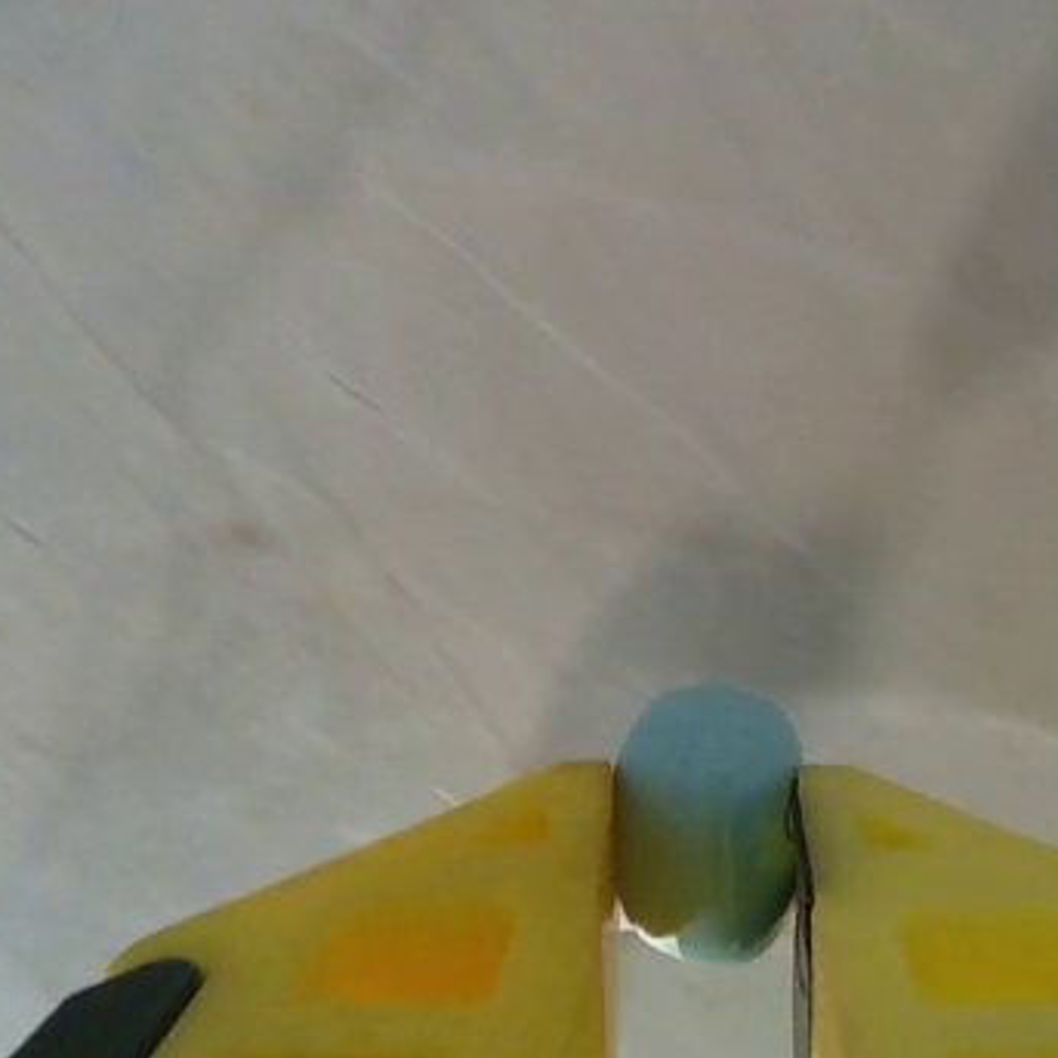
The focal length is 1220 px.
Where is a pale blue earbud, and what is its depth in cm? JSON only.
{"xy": [710, 822], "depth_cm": 9.0}
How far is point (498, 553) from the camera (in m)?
0.119
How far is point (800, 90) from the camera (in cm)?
9.6
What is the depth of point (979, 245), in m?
0.094
